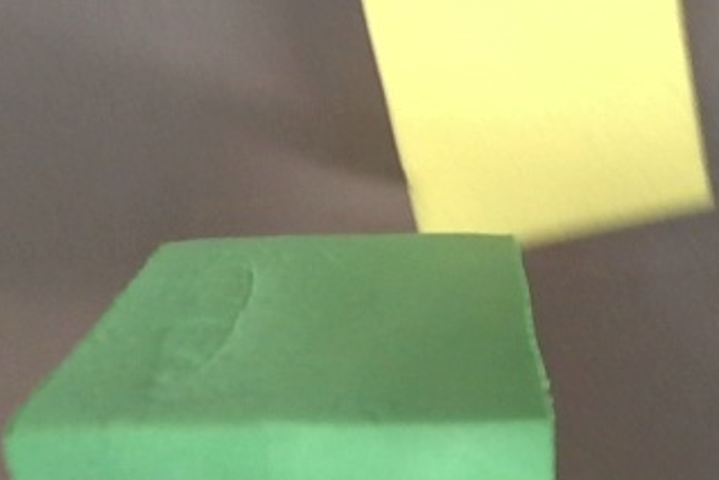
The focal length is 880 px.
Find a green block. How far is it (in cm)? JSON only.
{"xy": [290, 453], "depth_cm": 9.2}
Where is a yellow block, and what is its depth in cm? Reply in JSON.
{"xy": [530, 48], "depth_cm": 17.2}
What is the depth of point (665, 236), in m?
0.245
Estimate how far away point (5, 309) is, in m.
0.259
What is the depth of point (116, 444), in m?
0.093
